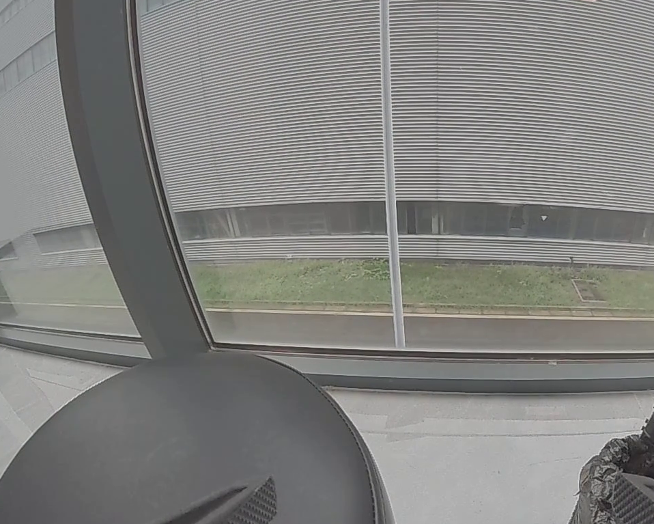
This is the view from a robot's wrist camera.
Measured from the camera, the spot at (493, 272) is 0.71 m away.
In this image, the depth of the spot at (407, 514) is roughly 0.53 m.
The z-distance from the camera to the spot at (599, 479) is 0.28 m.
